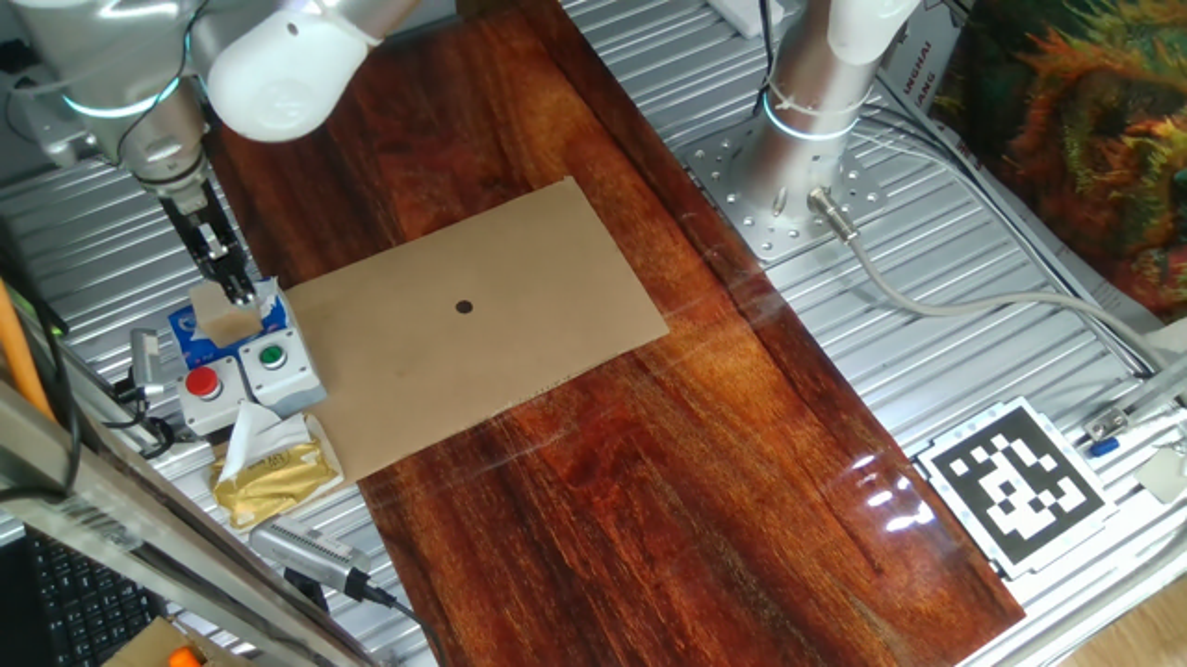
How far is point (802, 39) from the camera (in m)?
0.98
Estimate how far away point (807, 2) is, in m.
0.94
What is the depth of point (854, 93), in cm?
102.3
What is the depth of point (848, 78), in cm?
99.4
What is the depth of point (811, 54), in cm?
97.7
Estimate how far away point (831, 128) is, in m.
1.07
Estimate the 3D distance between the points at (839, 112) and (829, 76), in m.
0.07
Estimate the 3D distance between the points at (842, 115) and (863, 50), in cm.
10.9
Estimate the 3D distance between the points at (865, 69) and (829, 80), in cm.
4.2
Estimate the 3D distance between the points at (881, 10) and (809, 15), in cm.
8.1
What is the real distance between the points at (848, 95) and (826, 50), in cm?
8.2
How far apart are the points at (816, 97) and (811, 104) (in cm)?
1.4
